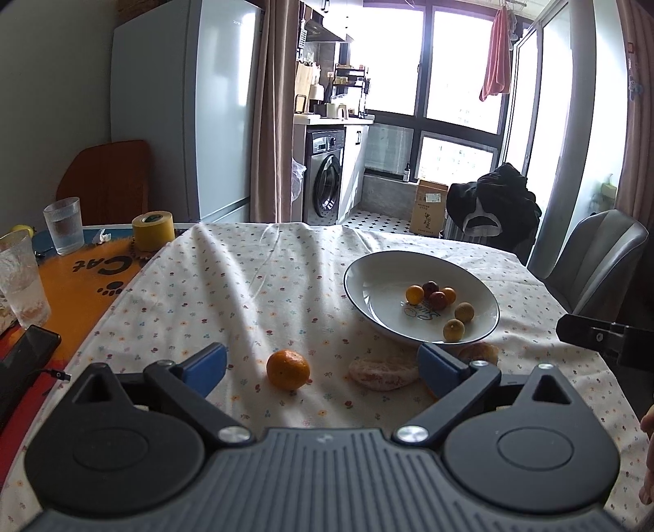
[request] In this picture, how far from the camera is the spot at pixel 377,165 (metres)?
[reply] 2.89 m or so.
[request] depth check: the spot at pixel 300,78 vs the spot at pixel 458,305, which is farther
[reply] Farther: the spot at pixel 300,78
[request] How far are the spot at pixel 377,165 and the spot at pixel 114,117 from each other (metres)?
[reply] roughly 2.47 m
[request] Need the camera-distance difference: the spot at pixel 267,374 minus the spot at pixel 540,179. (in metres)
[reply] -1.13 m.
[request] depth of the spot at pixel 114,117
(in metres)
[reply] 0.92 m or so.
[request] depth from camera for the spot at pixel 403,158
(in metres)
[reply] Looks like 2.75 m.
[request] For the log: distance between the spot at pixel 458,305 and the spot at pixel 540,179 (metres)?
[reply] It's about 1.60 m.
